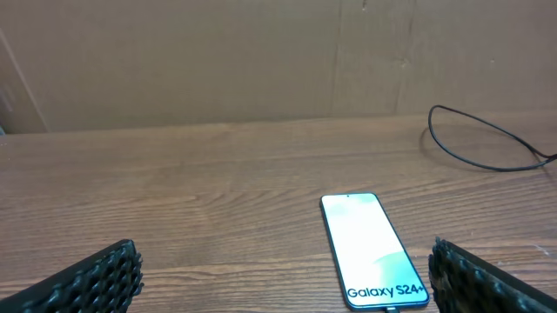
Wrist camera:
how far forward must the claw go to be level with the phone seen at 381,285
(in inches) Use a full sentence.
Along where the gripper points, the separation between its tips and the phone seen at 381,285 is 4.4 in.
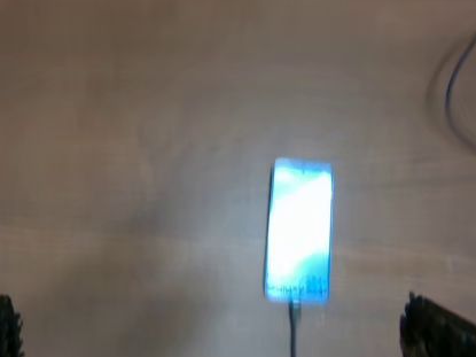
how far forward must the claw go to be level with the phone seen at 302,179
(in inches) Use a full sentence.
Along where the gripper points, the separation between its tips and the phone seen at 302,179 is 13.6 in.
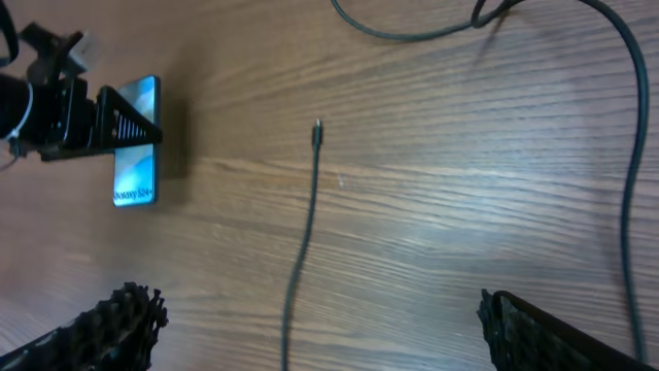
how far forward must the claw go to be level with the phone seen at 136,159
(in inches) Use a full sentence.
Along where the gripper points, the separation between its tips and the phone seen at 136,159 is 11.9 in.
